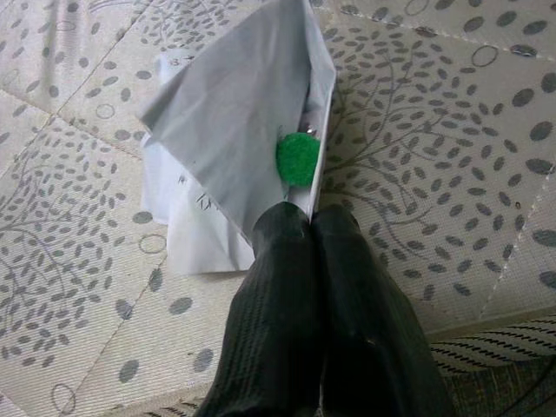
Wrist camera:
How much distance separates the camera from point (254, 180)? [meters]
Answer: About 0.121 meters.
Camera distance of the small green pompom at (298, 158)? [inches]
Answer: Close to 5.0 inches.
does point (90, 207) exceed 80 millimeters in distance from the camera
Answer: yes
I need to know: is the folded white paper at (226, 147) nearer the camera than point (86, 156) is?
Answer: yes
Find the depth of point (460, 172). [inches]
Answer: 4.8 inches, roughly.
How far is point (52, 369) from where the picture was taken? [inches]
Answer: It's about 5.1 inches away.
